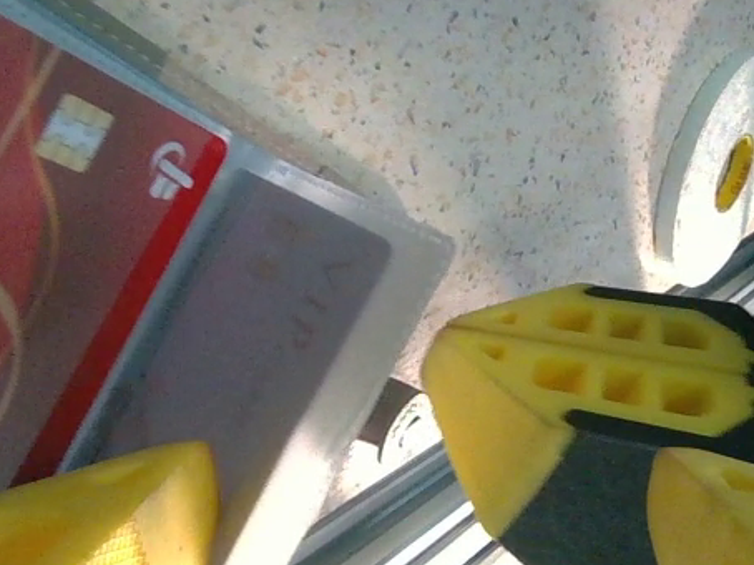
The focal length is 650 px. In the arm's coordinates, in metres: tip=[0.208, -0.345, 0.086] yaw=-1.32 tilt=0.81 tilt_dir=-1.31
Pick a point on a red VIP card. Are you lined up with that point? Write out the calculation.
Red VIP card: pixel (47, 185)
Going straight down, the gripper lands at: (182, 294)
Error right in the picture ≈ -0.022 m
Error up in the picture ≈ 0.035 m
Picture right, in the arm's axes = (cos(yaw), sin(yaw)) = (cos(-1.32), sin(-1.32)) = (0.248, -0.969)
Picture up, in the arm's axes = (-sin(yaw), cos(yaw)) = (0.969, 0.248)
Move = error right · picture right + error up · picture up = -0.022 · (0.248, -0.969) + 0.035 · (0.969, 0.248) = (0.028, 0.030) m
Target = tip + move = (0.208, -0.345) + (0.028, 0.030) = (0.236, -0.315) m
Distance to move = √(0.028² + 0.030²) = 0.041 m
Lined up (within 0.02 m)? 0.041 ≥ 0.02, so no
